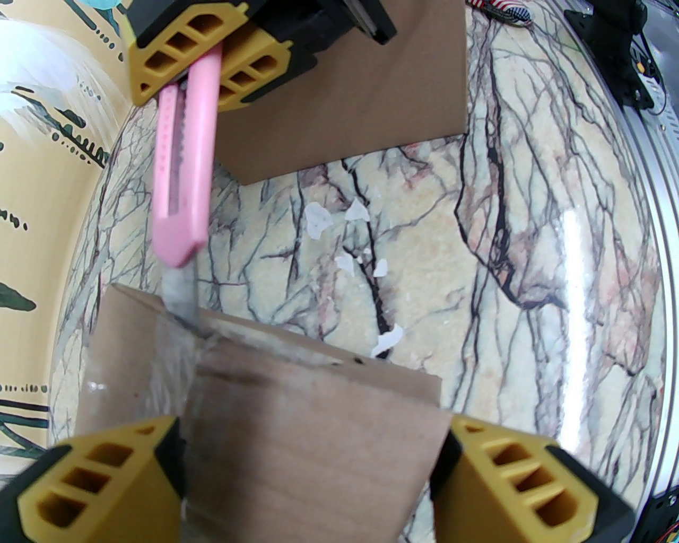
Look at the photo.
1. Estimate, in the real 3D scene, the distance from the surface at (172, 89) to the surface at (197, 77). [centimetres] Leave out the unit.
1.5
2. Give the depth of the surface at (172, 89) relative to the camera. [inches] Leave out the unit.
4.7
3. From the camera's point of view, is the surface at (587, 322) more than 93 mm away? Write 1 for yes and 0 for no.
1
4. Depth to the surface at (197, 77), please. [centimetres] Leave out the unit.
11.0
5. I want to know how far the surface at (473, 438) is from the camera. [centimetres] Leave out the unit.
7.0
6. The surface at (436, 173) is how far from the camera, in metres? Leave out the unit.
0.288
